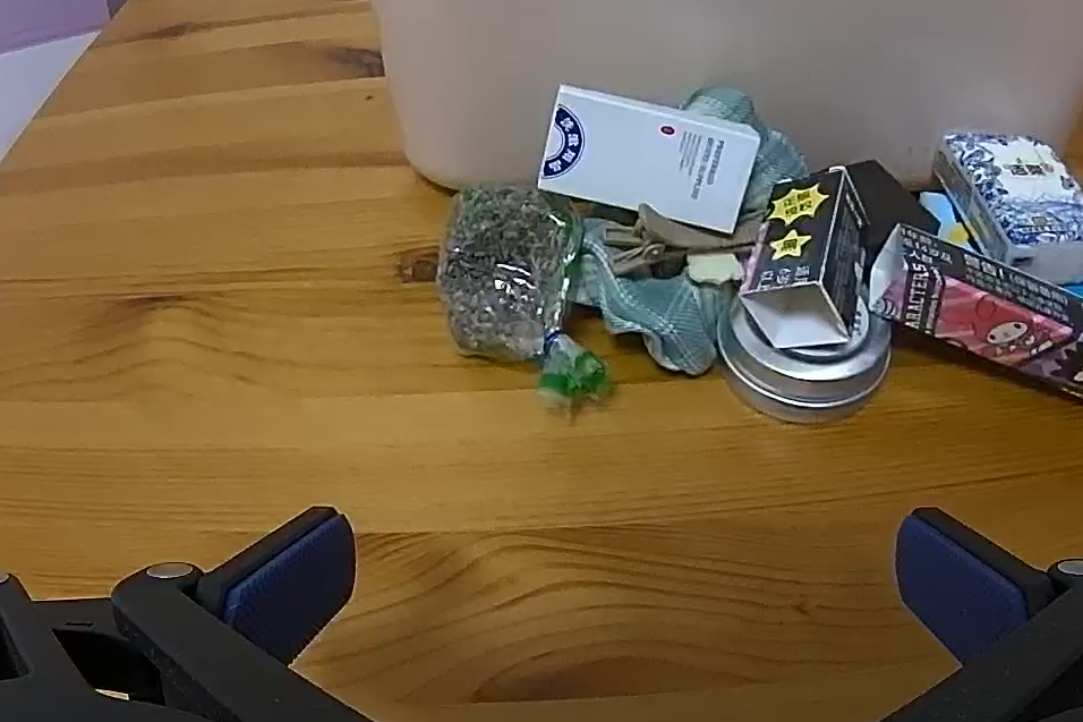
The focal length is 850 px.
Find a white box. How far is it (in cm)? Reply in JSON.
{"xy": [614, 152], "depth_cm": 23.6}
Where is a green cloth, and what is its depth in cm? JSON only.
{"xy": [676, 315], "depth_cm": 24.3}
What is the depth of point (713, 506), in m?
0.23
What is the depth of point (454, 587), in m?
0.20
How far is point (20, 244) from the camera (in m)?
0.30
